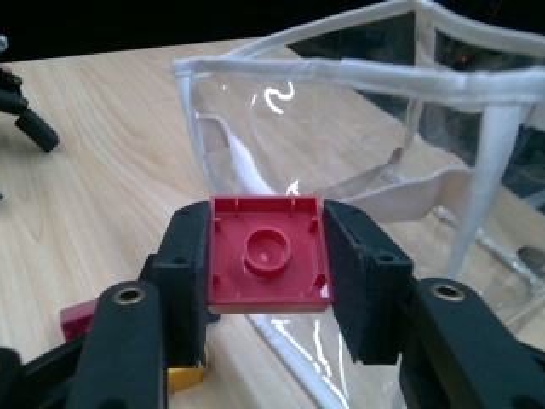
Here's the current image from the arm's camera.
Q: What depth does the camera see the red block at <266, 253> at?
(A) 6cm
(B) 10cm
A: (B) 10cm
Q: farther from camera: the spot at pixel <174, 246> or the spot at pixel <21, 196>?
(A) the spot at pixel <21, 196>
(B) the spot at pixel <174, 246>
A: (A) the spot at pixel <21, 196>
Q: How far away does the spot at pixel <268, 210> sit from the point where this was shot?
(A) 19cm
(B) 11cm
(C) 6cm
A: (B) 11cm
